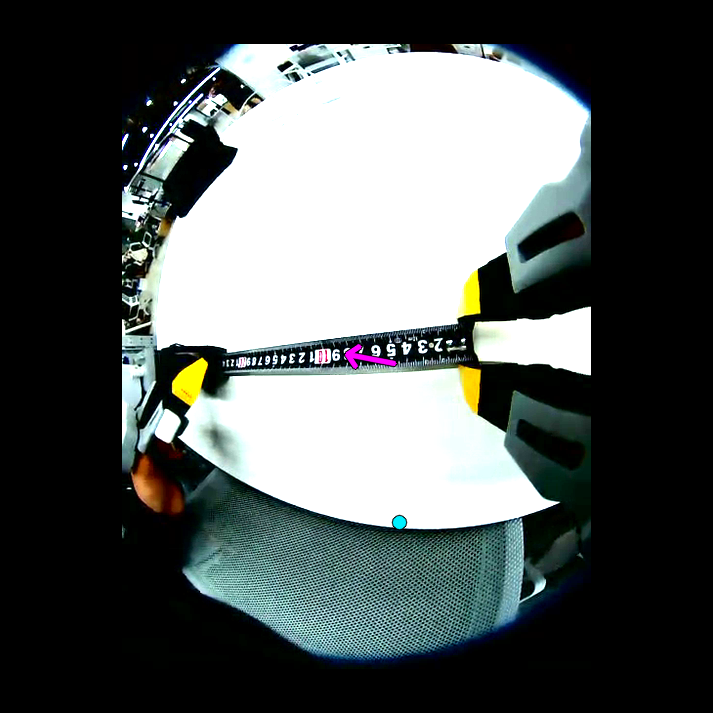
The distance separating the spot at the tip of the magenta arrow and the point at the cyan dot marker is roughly 165 millimeters.
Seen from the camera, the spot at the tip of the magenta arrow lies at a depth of 142 millimeters.
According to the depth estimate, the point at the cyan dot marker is 140 millimeters from the camera.
